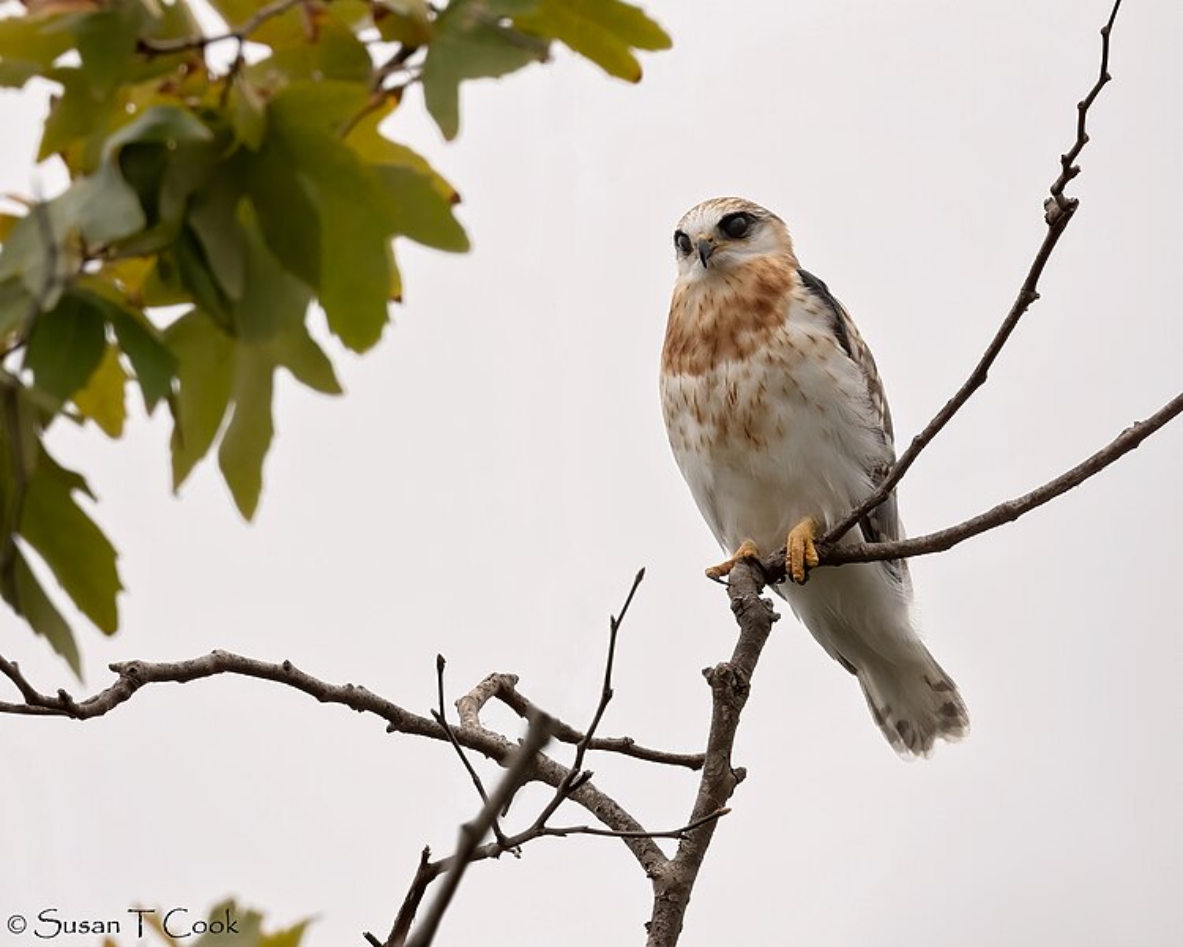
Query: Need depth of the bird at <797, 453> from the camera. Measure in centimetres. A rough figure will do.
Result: 125 centimetres.
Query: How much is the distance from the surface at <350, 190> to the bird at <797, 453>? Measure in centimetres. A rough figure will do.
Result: 69 centimetres.
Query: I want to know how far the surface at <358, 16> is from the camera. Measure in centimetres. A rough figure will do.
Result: 60 centimetres.
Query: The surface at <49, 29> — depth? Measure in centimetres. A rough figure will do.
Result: 58 centimetres.
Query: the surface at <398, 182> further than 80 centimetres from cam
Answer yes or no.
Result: No.
